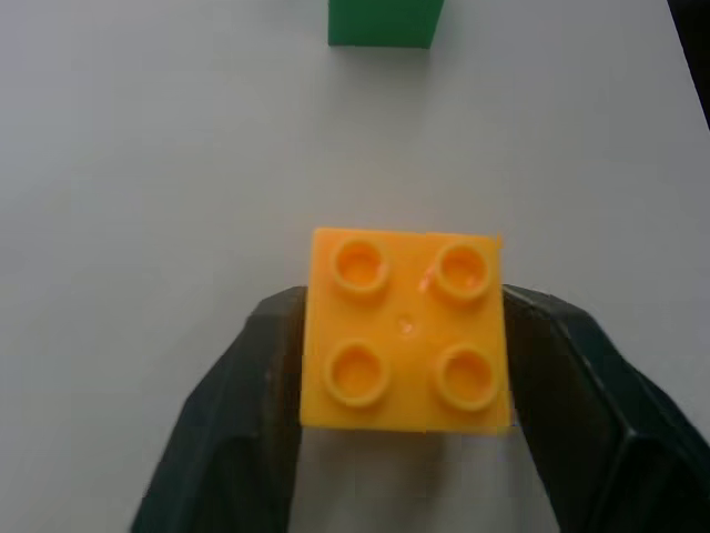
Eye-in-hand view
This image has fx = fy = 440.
Now find how far the point at (x=223, y=360) is from the point at (x=436, y=260). Report lengths in inches.
Answer: About 1.6 inches
Looking at this photo, what's the depth of the orange-yellow cube in inches?
Answer: About 3.0 inches
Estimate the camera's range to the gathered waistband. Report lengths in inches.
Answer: This photo doesn't show any gathered waistband.
